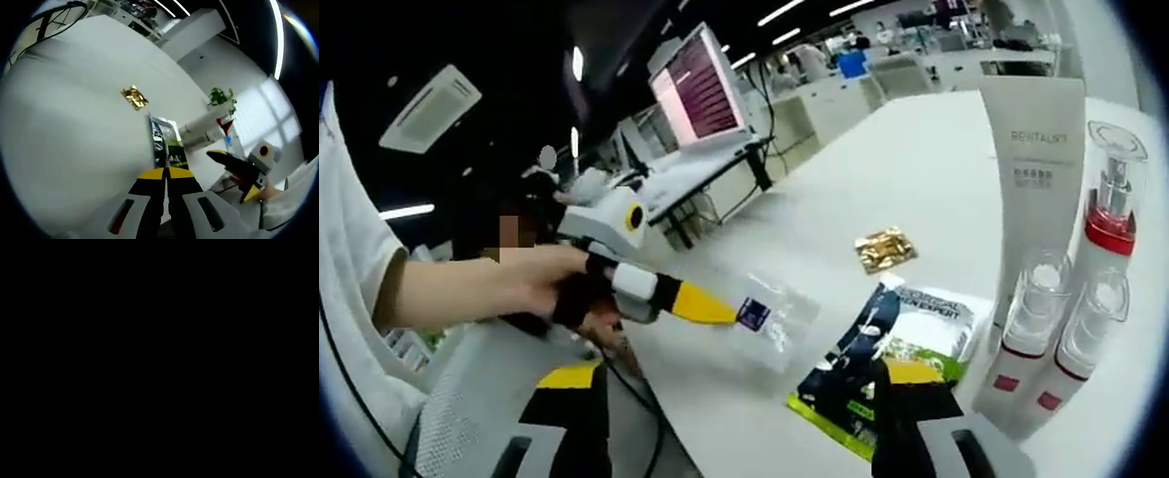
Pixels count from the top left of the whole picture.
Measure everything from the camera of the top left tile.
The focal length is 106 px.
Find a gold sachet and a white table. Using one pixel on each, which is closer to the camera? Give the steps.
Gold sachet: pixel (134, 96), depth ≈ 26.0 cm
White table: pixel (74, 114), depth ≈ 12.5 cm
Compare the depths: 12.5 < 26.0
Answer: white table
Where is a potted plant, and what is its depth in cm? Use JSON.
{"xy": [222, 97], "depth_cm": 95.9}
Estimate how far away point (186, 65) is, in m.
3.309
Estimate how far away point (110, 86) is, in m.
0.215
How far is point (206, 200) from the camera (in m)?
0.047
